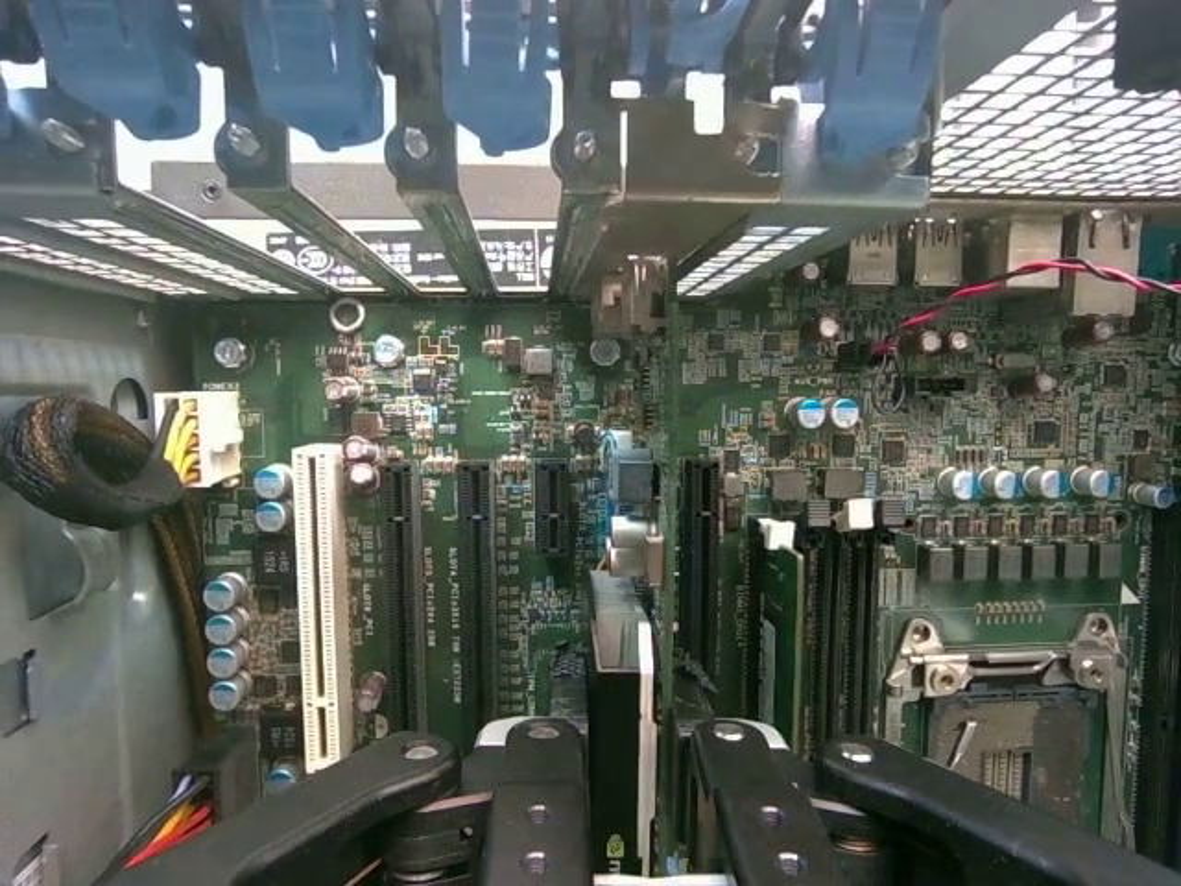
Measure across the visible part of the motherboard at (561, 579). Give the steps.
True size ≈ 27.4 cm
Endpoints: (205, 601), (1150, 543)
Apparent size = sqrt((1150 - 205)^2 + (601 - 543)^2) = 947 px
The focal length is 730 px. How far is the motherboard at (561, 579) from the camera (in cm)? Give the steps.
Depth = focal length * true size / apparent size = 730 * 27.4 / 947 = 21.1 cm
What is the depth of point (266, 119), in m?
0.085
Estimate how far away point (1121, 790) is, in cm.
22.3
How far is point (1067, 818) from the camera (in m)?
0.221
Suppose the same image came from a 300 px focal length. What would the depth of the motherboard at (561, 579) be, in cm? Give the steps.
Depth = focal length * true size / apparent size = 300 * 27.4 / 947 = 8.7 cm
